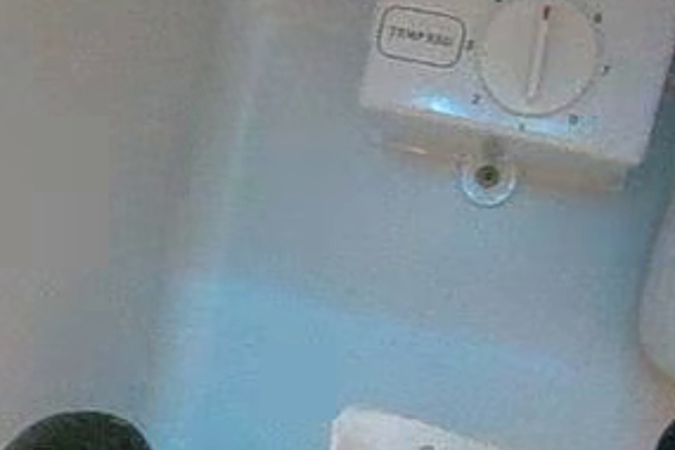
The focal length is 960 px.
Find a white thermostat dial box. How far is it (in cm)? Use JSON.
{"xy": [534, 62], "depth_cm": 24.7}
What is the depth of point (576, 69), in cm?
24.6
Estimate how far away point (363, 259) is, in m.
0.29
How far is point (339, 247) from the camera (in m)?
0.29
